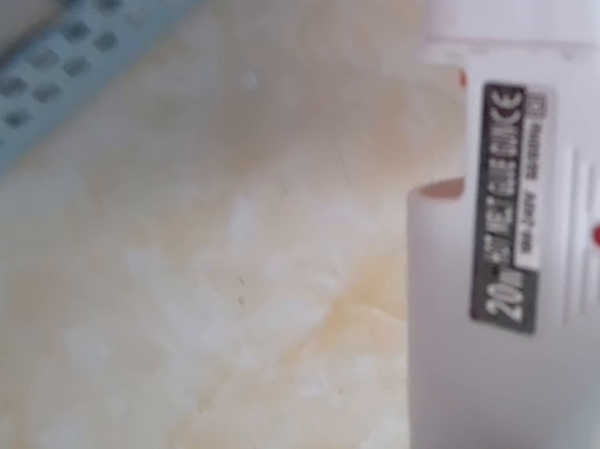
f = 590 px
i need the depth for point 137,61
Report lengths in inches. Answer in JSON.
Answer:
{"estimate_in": 10.8}
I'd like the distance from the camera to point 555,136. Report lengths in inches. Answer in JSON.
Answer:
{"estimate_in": 2.4}
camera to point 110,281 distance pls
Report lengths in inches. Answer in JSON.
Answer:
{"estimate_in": 11.1}
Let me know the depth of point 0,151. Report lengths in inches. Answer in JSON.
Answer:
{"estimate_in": 11.2}
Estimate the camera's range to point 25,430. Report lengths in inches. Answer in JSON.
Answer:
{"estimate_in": 11.7}
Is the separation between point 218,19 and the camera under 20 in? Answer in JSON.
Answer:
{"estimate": true}
